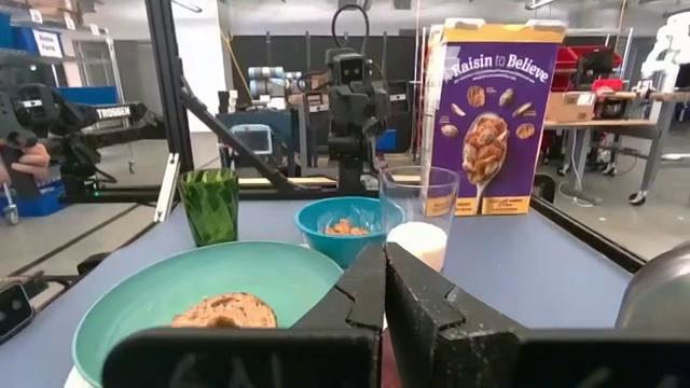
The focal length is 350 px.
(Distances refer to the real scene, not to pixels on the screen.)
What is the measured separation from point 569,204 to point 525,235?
281.3 centimetres

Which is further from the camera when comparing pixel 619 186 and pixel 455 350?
pixel 619 186

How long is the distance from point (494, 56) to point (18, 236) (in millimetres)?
3420

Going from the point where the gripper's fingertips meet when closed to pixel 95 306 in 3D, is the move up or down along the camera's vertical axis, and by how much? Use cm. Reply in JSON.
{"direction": "down", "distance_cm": 8.6}

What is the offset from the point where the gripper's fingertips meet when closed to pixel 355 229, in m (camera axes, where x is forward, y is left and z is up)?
(0.404, -0.002, -0.031)

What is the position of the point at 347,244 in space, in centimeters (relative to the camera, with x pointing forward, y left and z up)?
(40.9, -0.1, -5.7)

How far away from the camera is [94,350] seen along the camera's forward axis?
0.945ft

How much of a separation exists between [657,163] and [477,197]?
10.451 feet

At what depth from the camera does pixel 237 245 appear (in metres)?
0.448

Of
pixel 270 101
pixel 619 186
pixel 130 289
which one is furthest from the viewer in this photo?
pixel 619 186

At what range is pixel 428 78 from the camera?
1.848 ft

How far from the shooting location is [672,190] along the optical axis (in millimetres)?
3168

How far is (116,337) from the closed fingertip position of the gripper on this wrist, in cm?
32.3

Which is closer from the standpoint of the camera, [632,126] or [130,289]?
[130,289]

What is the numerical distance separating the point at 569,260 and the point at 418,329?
500mm

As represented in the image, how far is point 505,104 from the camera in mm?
568

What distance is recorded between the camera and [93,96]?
3.522 meters

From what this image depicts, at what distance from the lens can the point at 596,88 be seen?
3228mm

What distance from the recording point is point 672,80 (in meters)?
2.560

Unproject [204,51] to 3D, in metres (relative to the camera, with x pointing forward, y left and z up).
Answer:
(4.400, 1.818, 1.839)

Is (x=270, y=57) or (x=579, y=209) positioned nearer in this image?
(x=579, y=209)

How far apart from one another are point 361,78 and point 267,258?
362 millimetres

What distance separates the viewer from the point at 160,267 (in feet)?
1.302

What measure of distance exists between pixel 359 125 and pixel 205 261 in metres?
0.371

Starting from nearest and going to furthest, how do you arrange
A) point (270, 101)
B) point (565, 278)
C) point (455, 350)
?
point (455, 350), point (565, 278), point (270, 101)

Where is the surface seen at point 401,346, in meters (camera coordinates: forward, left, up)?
(0.081, -0.013, -0.036)

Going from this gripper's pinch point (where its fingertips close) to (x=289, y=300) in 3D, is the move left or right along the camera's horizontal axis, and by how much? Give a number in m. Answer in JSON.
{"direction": "left", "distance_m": 0.074}
